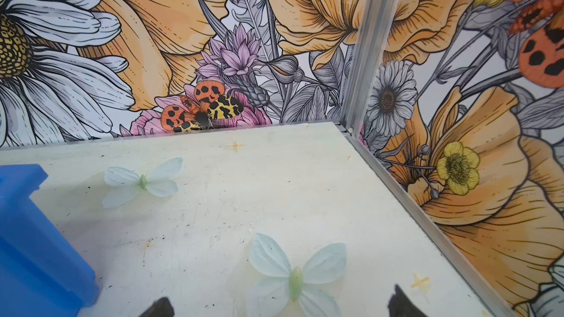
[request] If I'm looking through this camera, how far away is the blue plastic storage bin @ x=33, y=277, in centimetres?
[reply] Approximately 14 cm.
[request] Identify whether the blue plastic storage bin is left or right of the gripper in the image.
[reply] Left, judging by the image.
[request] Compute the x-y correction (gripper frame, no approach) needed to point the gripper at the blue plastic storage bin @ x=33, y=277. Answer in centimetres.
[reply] The gripper should go 16 cm to the left and 3 cm down.
